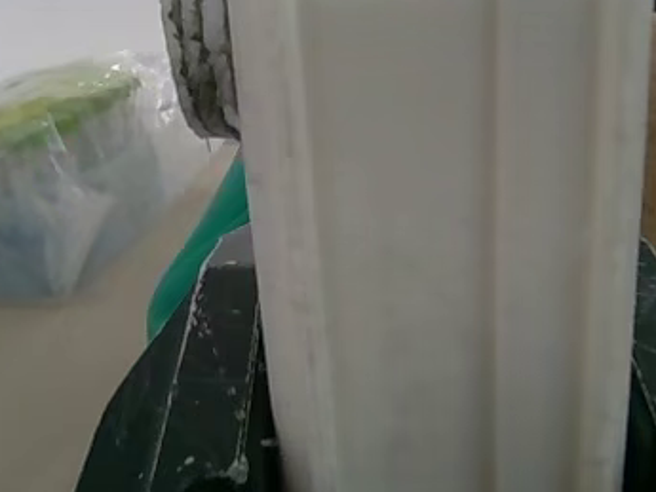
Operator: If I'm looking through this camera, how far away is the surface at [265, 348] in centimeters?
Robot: 6.2 centimetres
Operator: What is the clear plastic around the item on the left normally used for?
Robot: Wrapping and protecting items.
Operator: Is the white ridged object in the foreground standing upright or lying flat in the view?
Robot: The white ridged object appears upright in the view.
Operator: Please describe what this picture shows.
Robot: The picture shows a long white ridged object close to the camera between dark, scuffed gripper parts, with a green item and a worn grey object partly visible behind it and a blurry item in clear plastic on the left.
